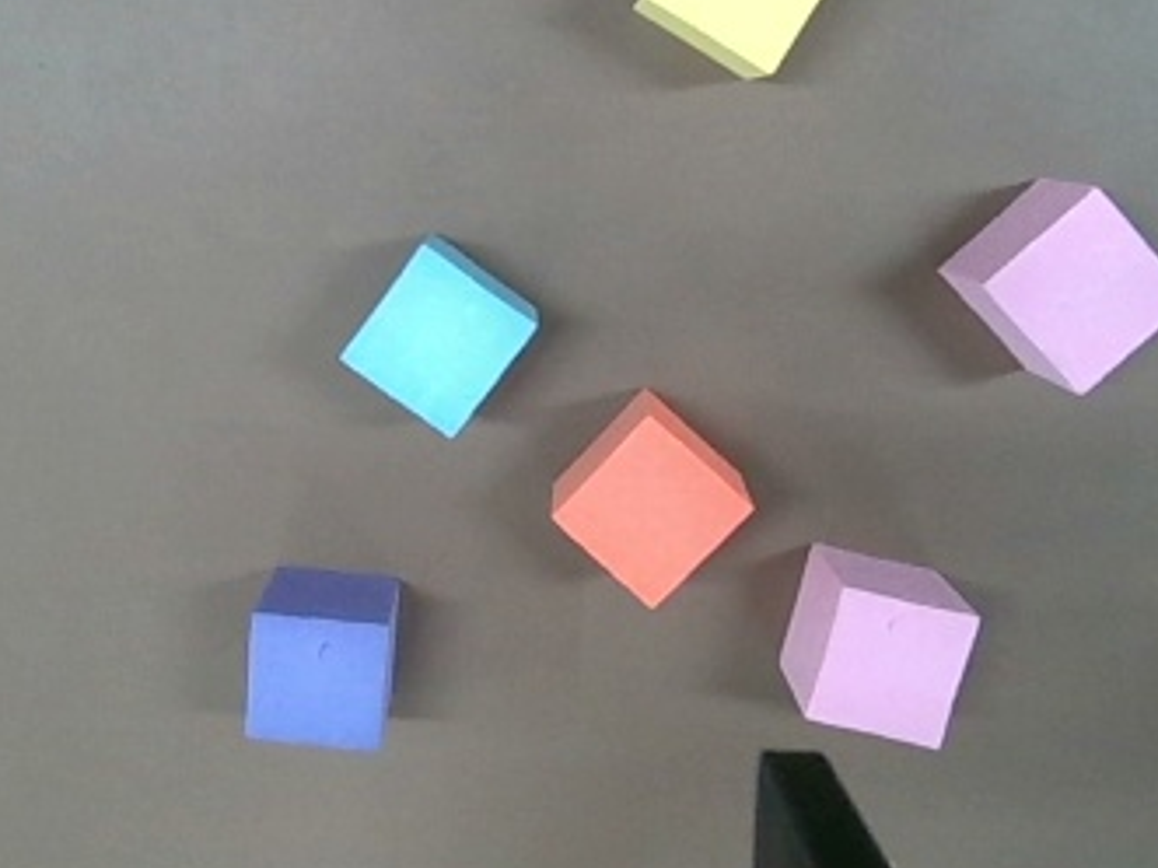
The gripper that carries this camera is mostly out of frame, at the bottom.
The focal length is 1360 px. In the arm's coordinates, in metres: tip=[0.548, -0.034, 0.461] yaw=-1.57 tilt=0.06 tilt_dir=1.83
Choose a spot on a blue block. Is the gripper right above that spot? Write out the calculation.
Blue block: at (449, 327)
Where the gripper would land: (475, 363)
Gap right in the picture ≈ -0.010 m
Gap up in the picture ≈ 0.016 m
Picture right, in the arm's axes = (cos(yaw), sin(yaw)) = (cos(-1.57), sin(-1.57)) = (0.001, -1.000)
Picture up, in the arm's axes = (-sin(yaw), cos(yaw)) = (1.000, 0.001)
Move = gap right × picture right + gap up × picture up = -0.010 × (0.001, -1.000) + 0.016 × (1.000, 0.001) = (0.016, 0.010) m
Goal = tip + move = (0.548, -0.034) + (0.016, 0.010) = (0.564, -0.024) m
Length of the move = √(0.016² + 0.010²) = 0.019 m
Lined up (within 0.02 m)? 0.019 < 0.02, so yes
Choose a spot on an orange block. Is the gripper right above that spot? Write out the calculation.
Orange block: at (652, 502)
Where the gripper would land: (475, 363)
Gap right in the picture ≈ 0.074 m
Gap up in the picture ≈ -0.060 m
Picture right, in the arm's axes = (cos(yaw), sin(yaw)) = (cos(-1.57), sin(-1.57)) = (0.001, -1.000)
Picture up, in the arm's axes = (-sin(yaw), cos(yaw)) = (1.000, 0.001)
Move = gap right × picture right + gap up × picture up = 0.074 × (0.001, -1.000) + (-0.060) × (1.000, 0.001) = (-0.060, -0.074) m
Goal = tip + move = (0.548, -0.034) + (-0.060, -0.074) = (0.488, -0.108) m
Length of the move = √((-0.060)² + (-0.074)²) = 0.095 m
Lined up (within 0.02 m)? 0.095 ≥ 0.02, so no
